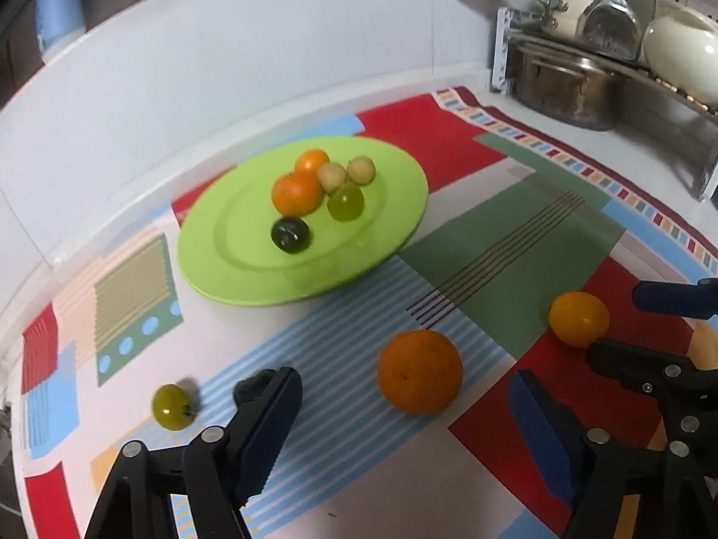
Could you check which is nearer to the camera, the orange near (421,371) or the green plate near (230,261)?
The orange.

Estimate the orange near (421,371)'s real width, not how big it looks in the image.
Roughly 3.9cm.

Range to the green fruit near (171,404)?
It's about 12.9cm away.

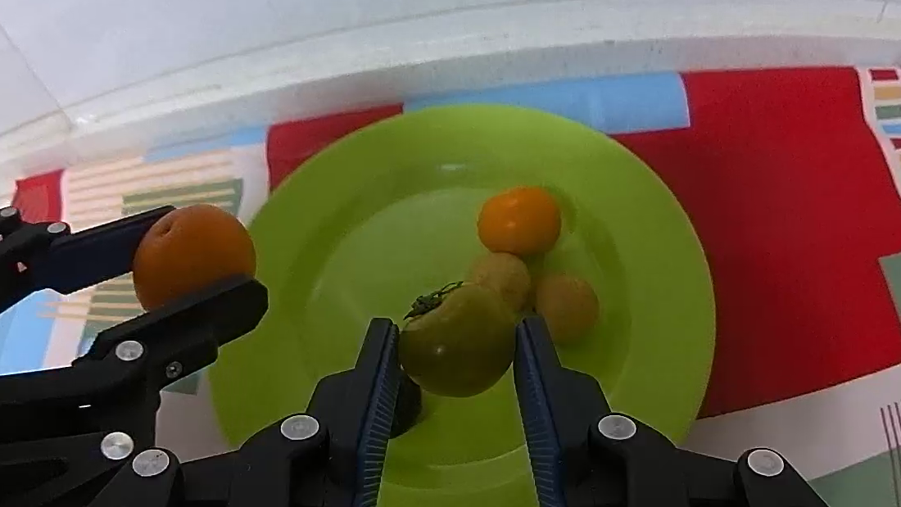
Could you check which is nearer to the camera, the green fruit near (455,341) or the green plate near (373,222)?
The green fruit.

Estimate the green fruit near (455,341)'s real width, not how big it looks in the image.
Roughly 2.6cm.

